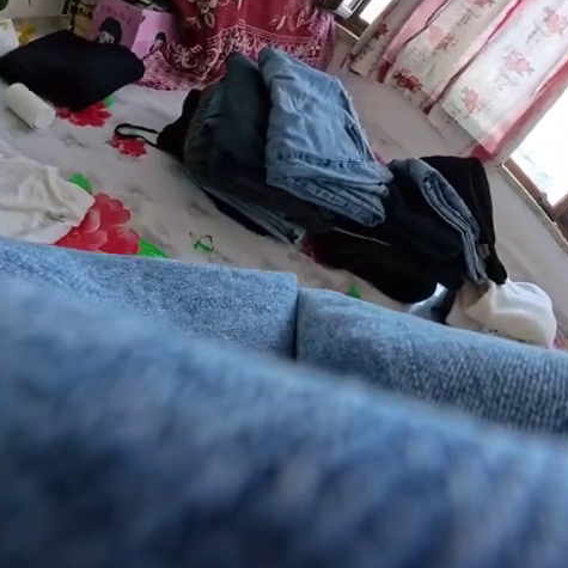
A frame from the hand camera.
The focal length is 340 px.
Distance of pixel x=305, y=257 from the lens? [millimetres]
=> 781 mm.
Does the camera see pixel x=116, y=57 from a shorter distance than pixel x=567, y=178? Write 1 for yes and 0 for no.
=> 1
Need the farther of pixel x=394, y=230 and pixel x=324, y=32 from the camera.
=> Pixel x=324, y=32.
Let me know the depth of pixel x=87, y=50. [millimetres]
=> 711 mm.
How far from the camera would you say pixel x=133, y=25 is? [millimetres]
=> 756 mm.
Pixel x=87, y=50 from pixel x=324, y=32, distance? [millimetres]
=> 1171 mm.
